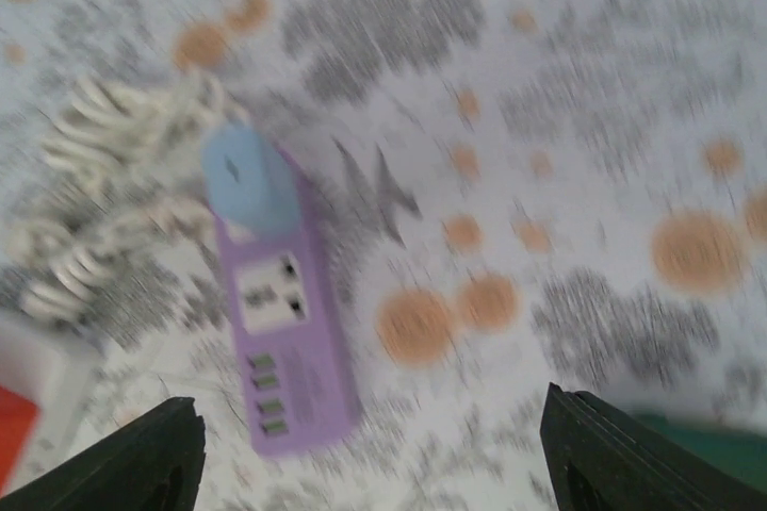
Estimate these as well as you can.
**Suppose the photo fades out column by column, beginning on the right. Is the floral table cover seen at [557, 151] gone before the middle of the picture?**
Yes

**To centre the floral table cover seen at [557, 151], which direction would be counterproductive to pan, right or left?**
Left

